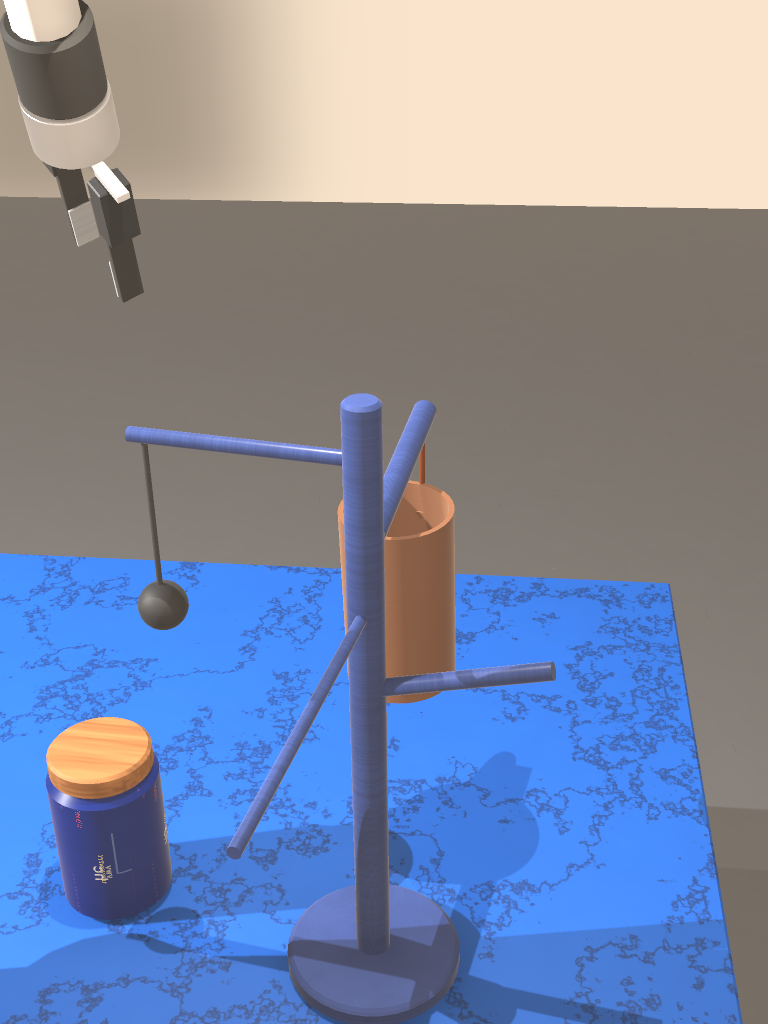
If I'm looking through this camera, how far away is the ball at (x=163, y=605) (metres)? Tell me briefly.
The camera is separated from the ball at (x=163, y=605) by 0.674m.
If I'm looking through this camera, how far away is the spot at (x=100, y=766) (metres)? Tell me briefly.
The camera is separated from the spot at (x=100, y=766) by 0.758m.
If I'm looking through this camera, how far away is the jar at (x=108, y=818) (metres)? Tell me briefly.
The camera is separated from the jar at (x=108, y=818) by 0.758m.
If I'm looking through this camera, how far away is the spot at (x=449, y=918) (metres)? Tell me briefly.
The camera is separated from the spot at (x=449, y=918) by 0.785m.
